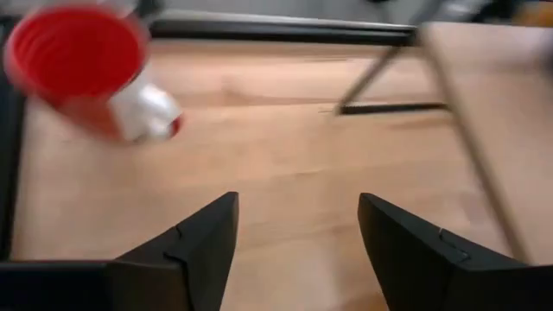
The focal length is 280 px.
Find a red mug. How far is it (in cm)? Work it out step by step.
Location: (75, 54)
Opposite edges: (72, 121), (130, 16)
Apparent size = √((130 - 72)² + (121 - 16)²) = 120 px
True size ≈ 8.8 cm
Distance = focal length × true size / apparent size = 280 × 8.8 / 120 = 20.5 cm
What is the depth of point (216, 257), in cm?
7.7
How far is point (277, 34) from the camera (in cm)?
35.6
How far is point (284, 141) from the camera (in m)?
0.32
